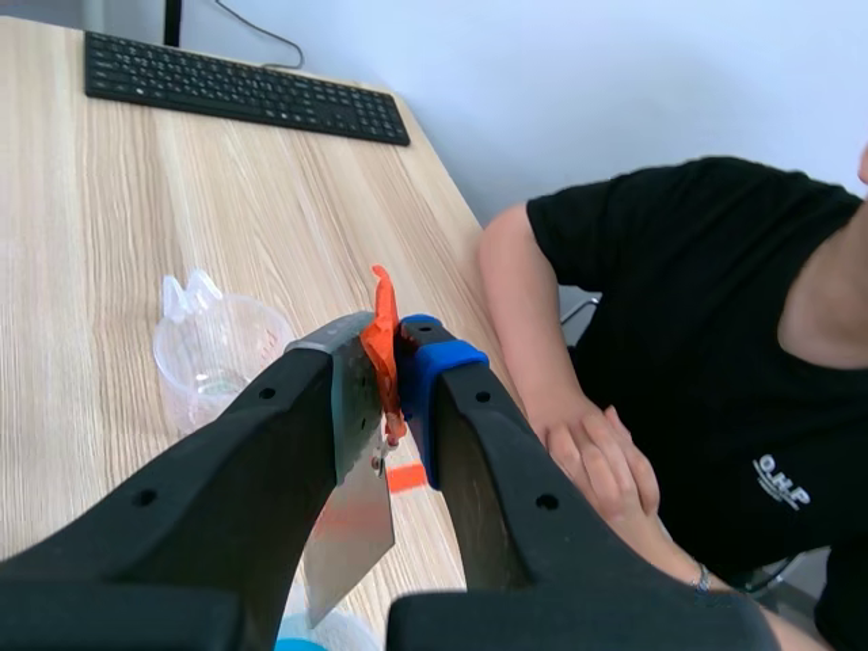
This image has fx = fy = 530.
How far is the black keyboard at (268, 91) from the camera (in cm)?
68.4
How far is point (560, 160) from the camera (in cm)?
89.3
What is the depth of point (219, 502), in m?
0.068
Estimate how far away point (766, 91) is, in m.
0.741
